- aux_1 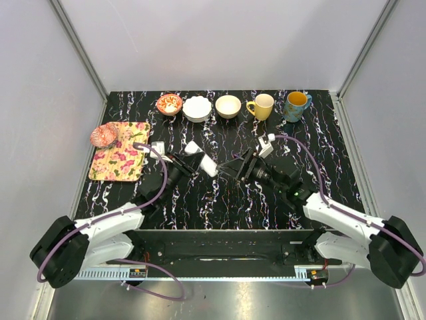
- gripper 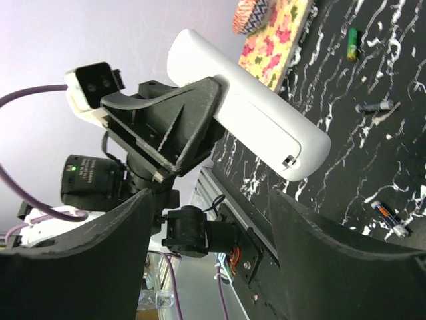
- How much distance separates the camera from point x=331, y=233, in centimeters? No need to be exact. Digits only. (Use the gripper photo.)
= 8
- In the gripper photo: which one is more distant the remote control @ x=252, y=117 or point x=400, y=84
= point x=400, y=84
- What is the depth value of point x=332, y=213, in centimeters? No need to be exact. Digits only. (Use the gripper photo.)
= 34
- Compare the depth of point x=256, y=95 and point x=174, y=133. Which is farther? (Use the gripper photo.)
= point x=174, y=133
